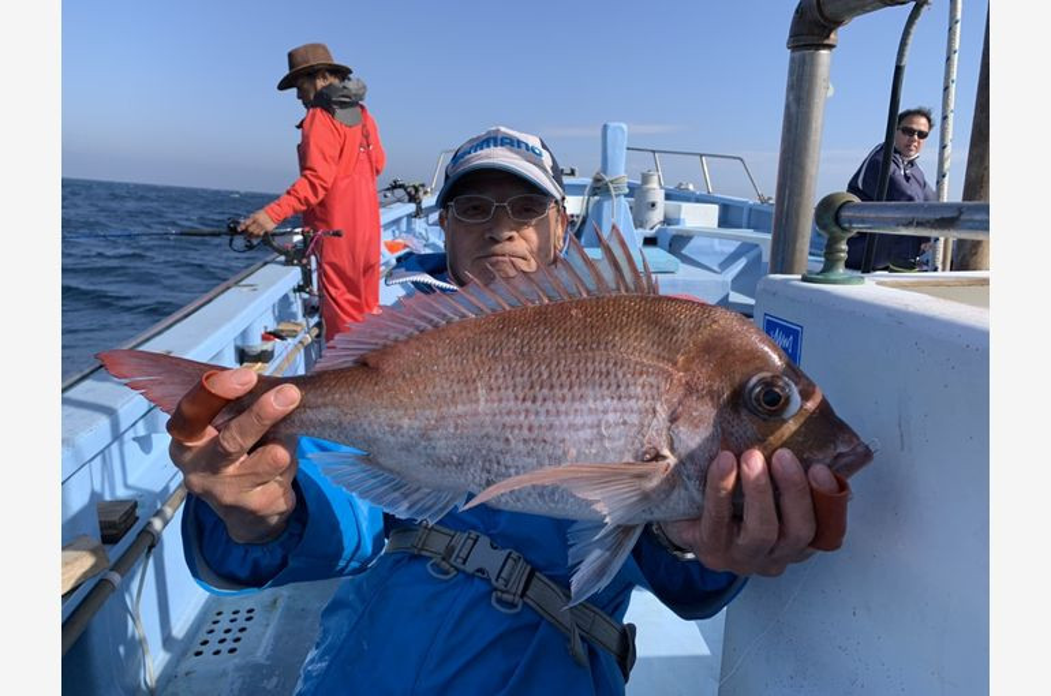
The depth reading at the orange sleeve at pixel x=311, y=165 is 9.0 ft.
